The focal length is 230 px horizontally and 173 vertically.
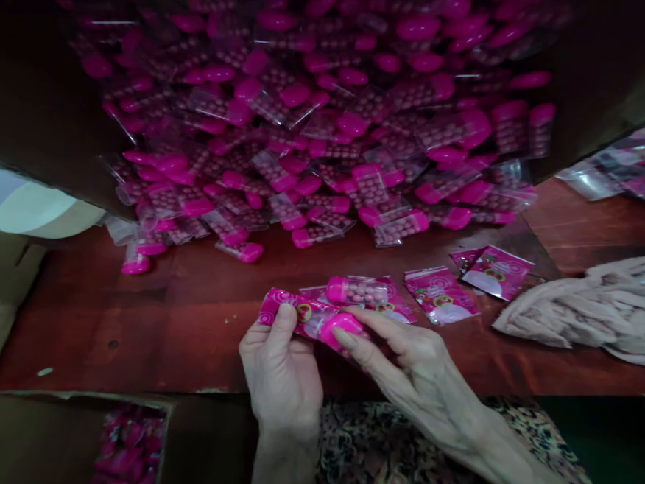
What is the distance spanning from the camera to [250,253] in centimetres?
32.0

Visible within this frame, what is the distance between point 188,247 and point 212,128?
22.8 centimetres

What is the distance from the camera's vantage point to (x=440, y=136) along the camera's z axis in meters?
0.267

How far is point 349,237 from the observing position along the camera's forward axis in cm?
33.0

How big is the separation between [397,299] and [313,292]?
0.100 metres

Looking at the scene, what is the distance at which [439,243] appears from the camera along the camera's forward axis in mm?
325

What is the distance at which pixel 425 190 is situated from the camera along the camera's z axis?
32.3 centimetres

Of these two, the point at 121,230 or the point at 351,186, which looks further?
the point at 121,230

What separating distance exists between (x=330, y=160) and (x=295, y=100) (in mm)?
114

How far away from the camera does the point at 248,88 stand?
0.805ft

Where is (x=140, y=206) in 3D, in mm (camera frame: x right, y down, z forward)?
(-259, -67, 299)

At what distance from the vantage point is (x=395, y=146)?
0.294m

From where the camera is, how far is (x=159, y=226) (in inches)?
11.79

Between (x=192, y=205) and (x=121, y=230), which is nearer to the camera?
(x=192, y=205)

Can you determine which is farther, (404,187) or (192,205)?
(404,187)

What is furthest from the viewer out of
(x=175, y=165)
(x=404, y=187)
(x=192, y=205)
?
(x=404, y=187)

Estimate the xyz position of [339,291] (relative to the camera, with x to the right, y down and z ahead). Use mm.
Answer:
(19, 78, 287)

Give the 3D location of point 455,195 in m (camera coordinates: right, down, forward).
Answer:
(0.172, -0.080, 0.319)

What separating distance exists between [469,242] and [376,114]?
243mm

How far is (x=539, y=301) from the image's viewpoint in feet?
0.923

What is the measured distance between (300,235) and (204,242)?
0.518 ft

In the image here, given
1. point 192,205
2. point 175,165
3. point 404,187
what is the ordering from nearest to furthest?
point 175,165, point 192,205, point 404,187

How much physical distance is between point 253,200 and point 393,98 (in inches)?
9.31
